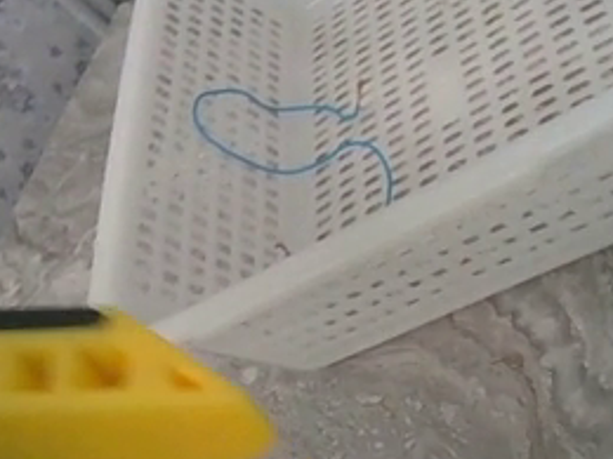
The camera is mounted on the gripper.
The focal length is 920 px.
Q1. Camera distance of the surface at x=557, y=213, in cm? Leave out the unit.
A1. 32.1

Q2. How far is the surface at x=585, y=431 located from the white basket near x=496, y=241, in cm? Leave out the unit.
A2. 7.7

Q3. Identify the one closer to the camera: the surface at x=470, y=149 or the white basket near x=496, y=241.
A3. white basket near x=496, y=241

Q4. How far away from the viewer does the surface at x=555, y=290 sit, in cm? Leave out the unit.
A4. 37.3

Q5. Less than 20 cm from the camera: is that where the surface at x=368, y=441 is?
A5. no

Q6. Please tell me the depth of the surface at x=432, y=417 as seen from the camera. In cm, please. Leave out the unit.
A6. 37.7

